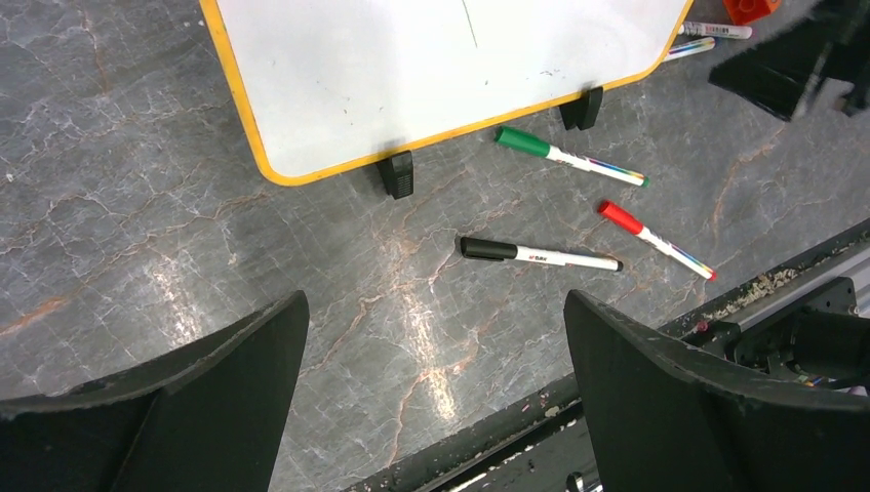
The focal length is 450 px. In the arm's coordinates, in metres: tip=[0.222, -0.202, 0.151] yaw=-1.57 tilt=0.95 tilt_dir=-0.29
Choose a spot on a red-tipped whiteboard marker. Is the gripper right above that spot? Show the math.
Red-tipped whiteboard marker: at (608, 209)
Spot straight below the gripper: (355, 280)
Gap right in the image ≈ 0.195 m
Gap up in the image ≈ 0.051 m
Image right, in the arm's axes = (cos(yaw), sin(yaw)) = (cos(-1.57), sin(-1.57)) = (0.001, -1.000)
Image up, in the arm's axes = (-sin(yaw), cos(yaw)) = (1.000, 0.001)
Move = gap right · image right + gap up · image up = 0.195 · (0.001, -1.000) + 0.051 · (1.000, 0.001) = (0.051, -0.195) m
Goal = tip + move = (0.222, -0.202) + (0.051, -0.195) = (0.273, -0.397) m
Distance to move = √(0.051² + (-0.195)²) = 0.202 m
Lined up (within 0.02 m)? 0.202 ≥ 0.02, so no
